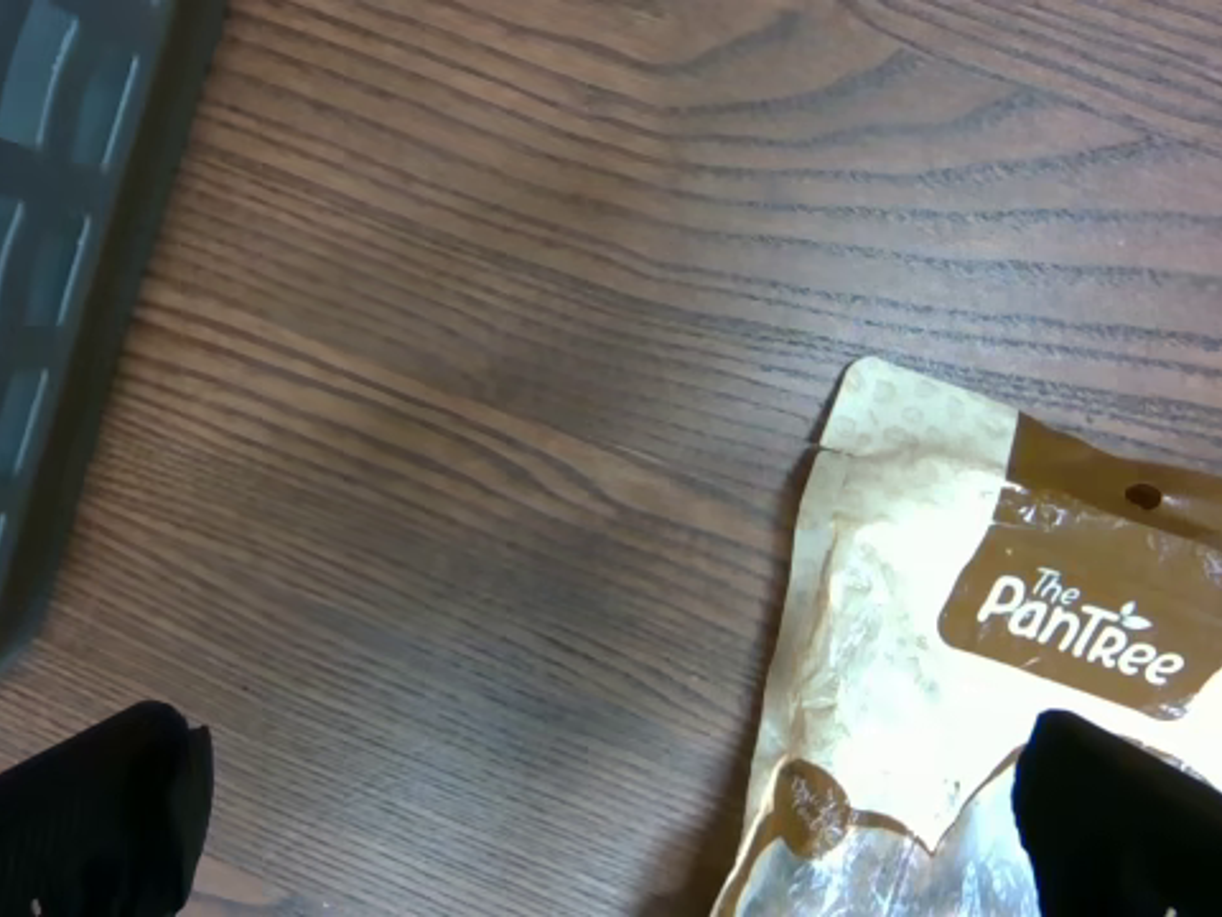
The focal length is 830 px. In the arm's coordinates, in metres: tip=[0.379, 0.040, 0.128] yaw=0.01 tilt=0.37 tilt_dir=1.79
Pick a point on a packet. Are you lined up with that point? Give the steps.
Packet: at (1032, 574)
Going straight down, the gripper lands at: (629, 533)
Error right in the image ≈ 0.101 m
Error up in the image ≈ -0.005 m
Image right, in the arm's axes = (cos(yaw), sin(yaw)) = (cos(0.01), sin(0.01)) = (1.000, 0.010)
Image up, in the arm's axes = (-sin(yaw), cos(yaw)) = (-0.010, 1.000)
Move = error right × image right + error up × image up = 0.101 × (1.000, 0.010) + (-0.005) × (-0.010, 1.000) = (0.101, -0.004) m
Target = tip + move = (0.379, 0.040) + (0.101, -0.004) = (0.480, 0.036) m
Length of the move = √(0.101² + (-0.004)²) = 0.101 m
Lined up (within 0.02 m)? 0.101 ≥ 0.02, so no
